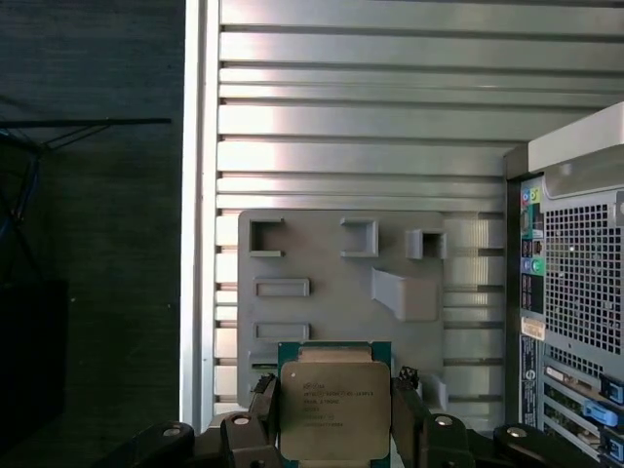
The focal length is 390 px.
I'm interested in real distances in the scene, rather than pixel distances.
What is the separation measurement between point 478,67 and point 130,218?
1129 mm

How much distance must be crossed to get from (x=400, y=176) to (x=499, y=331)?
201mm

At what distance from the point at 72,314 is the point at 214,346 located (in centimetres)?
105.8

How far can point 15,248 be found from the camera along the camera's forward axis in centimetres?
121.6

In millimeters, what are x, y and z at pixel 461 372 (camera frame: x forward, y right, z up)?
(416, 164, -145)

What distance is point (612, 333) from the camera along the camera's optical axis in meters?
0.283

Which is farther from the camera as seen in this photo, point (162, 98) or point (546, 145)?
point (162, 98)

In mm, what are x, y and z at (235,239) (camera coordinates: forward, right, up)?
(412, -80, 0)

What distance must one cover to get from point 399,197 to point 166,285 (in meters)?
1.009

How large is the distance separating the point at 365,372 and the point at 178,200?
46.96 inches

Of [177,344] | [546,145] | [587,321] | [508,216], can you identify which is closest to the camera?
[587,321]

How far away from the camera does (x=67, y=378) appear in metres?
1.225

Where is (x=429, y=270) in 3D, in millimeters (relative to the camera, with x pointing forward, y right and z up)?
(411, 126, -33)

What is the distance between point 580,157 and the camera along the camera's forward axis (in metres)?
0.296

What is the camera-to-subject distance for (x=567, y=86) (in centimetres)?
42.1

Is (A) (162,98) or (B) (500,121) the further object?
(A) (162,98)

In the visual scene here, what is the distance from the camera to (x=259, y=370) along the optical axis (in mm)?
394

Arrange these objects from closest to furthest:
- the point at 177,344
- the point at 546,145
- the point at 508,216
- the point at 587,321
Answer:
the point at 587,321 → the point at 546,145 → the point at 508,216 → the point at 177,344

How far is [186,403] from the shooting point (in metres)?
0.407

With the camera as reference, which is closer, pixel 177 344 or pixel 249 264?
pixel 249 264

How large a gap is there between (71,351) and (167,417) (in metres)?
0.373

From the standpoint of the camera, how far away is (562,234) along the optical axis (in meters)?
0.340

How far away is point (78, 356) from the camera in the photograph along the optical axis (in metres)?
1.225
